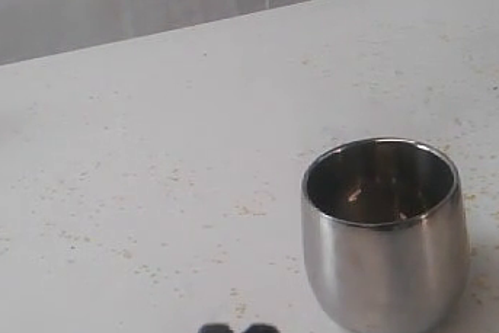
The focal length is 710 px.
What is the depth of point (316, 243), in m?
0.31
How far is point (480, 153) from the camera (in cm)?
43.7
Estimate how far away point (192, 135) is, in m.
0.52
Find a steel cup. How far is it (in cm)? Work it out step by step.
Position in the image: (386, 245)
Endpoints: (303, 239), (467, 239)
Apparent span = 467 - 303 = 164 px
True span: about 6.9 cm
Depth = focal length * true span / apparent span = 710 * 6.9 / 164 = 29.9 cm
